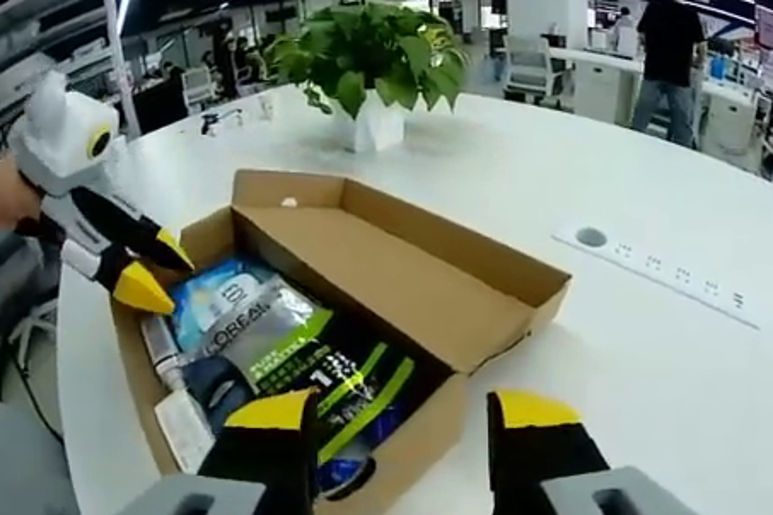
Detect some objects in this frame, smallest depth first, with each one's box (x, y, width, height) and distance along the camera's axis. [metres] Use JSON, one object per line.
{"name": "white small box", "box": [155, 389, 60, 85], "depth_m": 0.160}
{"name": "blue plastic packet", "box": [169, 258, 107, 97], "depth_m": 0.316}
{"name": "green potted plant", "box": [268, 3, 200, 149], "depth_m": 0.554}
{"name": "white office chair", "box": [505, 36, 51, 65], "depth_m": 2.825}
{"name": "white office chair", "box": [183, 67, 35, 47], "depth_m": 4.337}

